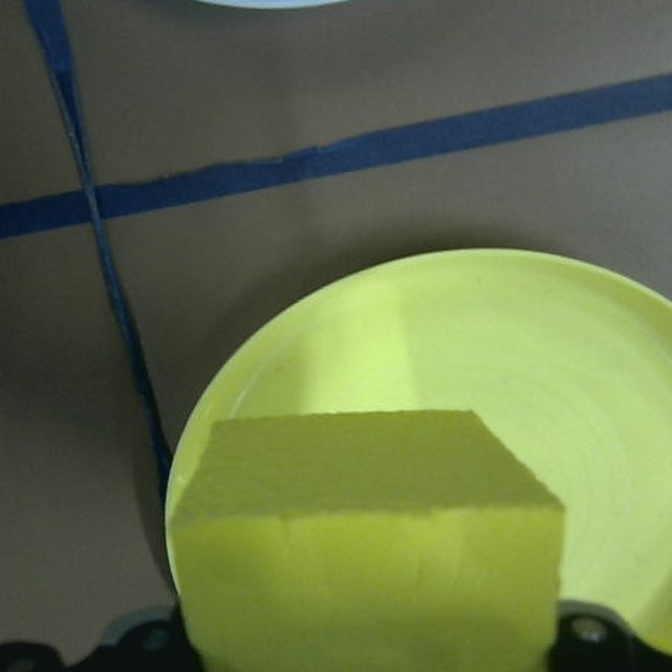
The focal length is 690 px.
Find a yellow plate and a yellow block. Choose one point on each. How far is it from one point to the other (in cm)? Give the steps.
Yellow plate: pixel (594, 407), depth ≈ 23.5 cm
Yellow block: pixel (370, 530), depth ≈ 10.7 cm
Offset in the image plane ≈ 8.9 cm
Depth offset = 23.5 − 10.7 = 12.8 cm
Distance = √(offset in the image plane² + depth offset²) = √(8.9² + 12.8²) = 15.6 cm
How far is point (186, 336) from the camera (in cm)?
24.0
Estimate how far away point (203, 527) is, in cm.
10.6
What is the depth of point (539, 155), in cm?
21.8
